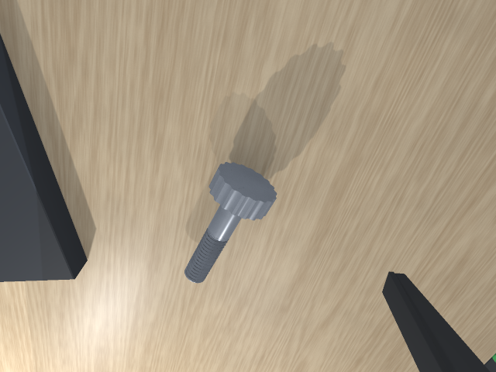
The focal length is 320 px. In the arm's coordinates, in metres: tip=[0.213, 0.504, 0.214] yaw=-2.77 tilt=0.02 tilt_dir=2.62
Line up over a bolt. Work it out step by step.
Bolt: pixel (237, 198)
Where the gripper would land: (227, 114)
Offset right in the image: about 0.010 m
Offset up in the image: about -0.044 m
Image right, in the arm's axes = (cos(yaw), sin(yaw)) = (cos(-2.77), sin(-2.77)) = (-0.932, -0.363)
Image up, in the arm's axes = (-sin(yaw), cos(yaw)) = (0.363, -0.932)
Move = offset right * image right + offset up * image up = 0.010 * (-0.932, -0.363) + (-0.044) * (0.363, -0.932) = (-0.025, 0.037) m
Target = tip + move = (0.213, 0.504) + (-0.025, 0.037) = (0.188, 0.541) m
Length of the move = sqrt((-0.025)^2 + 0.037^2) = 0.045 m
Lined up before the move (within 0.02 m)? 0.045 >= 0.02, so no
